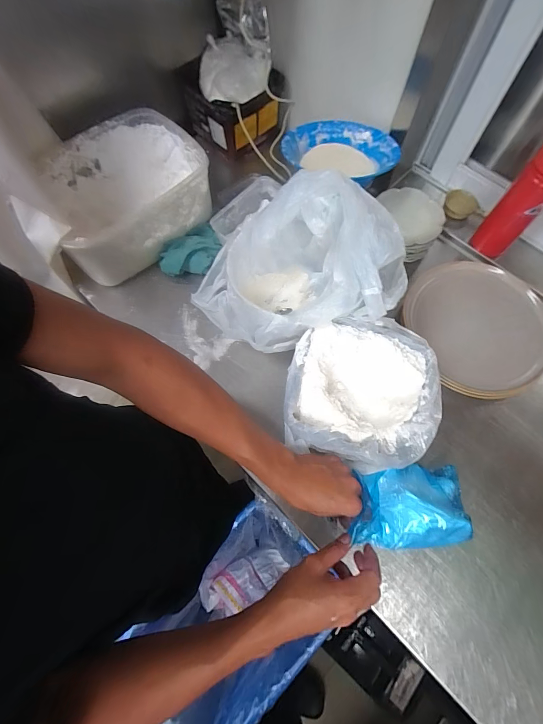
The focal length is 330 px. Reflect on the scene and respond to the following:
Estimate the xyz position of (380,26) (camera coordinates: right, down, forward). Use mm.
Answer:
(227, -701, 695)

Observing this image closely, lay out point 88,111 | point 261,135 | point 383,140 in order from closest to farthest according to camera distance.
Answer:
point 383,140, point 88,111, point 261,135

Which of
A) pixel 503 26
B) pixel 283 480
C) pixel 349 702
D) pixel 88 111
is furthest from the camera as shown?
pixel 349 702

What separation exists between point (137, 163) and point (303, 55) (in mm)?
497

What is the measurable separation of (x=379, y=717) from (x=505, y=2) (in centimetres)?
170.3

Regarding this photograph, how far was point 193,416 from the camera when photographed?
374mm

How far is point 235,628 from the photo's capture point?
0.360 metres

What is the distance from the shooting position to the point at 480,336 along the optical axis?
606 mm

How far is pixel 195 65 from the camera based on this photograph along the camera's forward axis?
2.451 ft

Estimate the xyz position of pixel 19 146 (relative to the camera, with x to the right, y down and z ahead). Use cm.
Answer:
(-39.1, -33.3, 51.6)

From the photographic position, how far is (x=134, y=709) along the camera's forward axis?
0.322 meters

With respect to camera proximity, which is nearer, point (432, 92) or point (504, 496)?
point (504, 496)

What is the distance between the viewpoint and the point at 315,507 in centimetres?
43.0

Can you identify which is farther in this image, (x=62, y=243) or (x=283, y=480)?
(x=62, y=243)

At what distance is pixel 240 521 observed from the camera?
78.7 centimetres

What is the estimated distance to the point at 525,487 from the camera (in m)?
0.553

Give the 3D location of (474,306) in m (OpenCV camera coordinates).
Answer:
(0.380, -0.104, 0.623)

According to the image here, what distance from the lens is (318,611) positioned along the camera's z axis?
366mm

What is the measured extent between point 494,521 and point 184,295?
0.676 m

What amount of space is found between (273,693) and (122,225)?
3.122 feet

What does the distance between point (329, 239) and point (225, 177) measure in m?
0.465

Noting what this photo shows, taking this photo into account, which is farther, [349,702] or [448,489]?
[349,702]

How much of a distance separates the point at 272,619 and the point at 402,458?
248 millimetres
